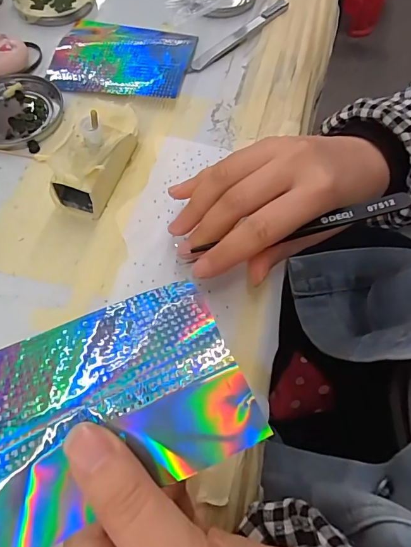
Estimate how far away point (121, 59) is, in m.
0.356
